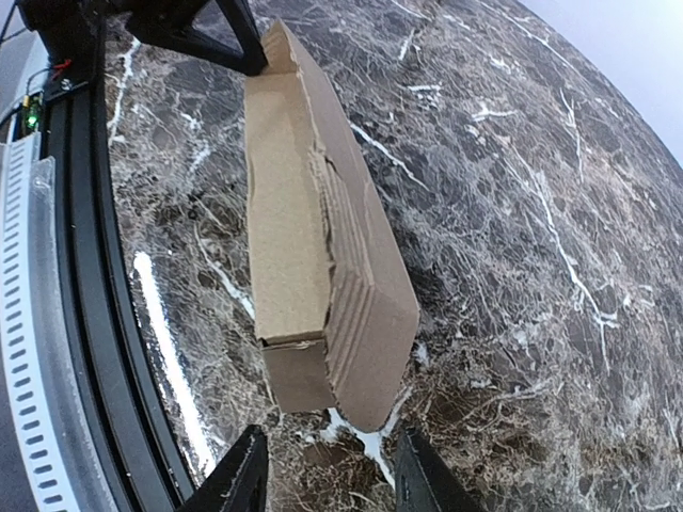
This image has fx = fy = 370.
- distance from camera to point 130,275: 23.7 cm
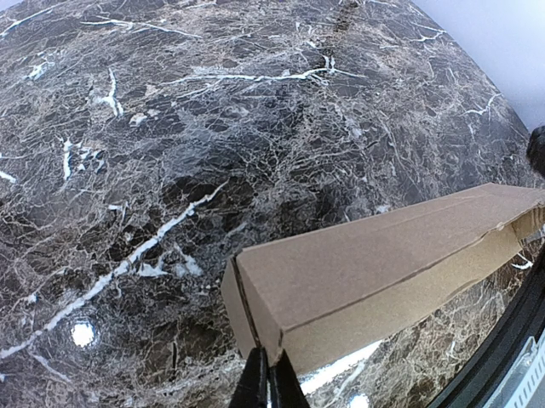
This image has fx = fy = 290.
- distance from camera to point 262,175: 22.9 cm
